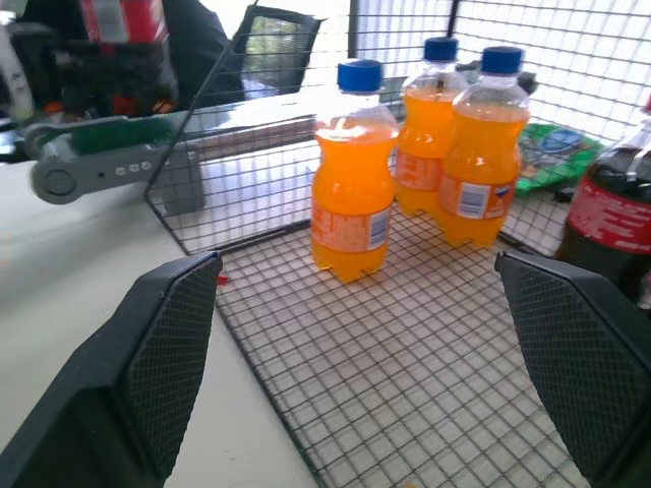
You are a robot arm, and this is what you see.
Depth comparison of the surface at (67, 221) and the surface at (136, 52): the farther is the surface at (67, 221).
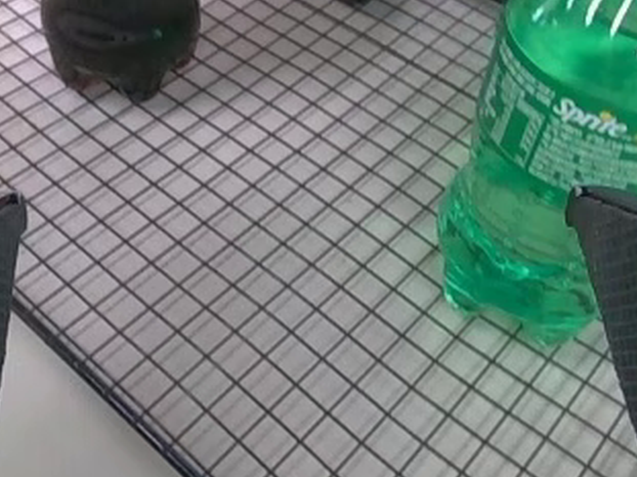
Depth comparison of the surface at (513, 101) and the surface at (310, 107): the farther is the surface at (310, 107).
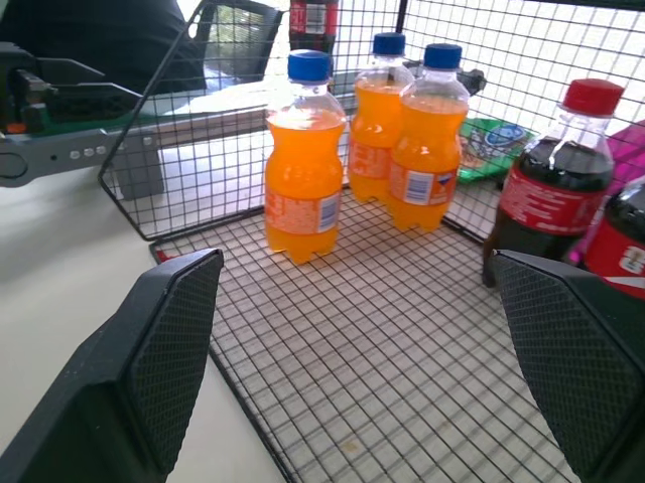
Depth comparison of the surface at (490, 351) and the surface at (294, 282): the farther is the surface at (294, 282).
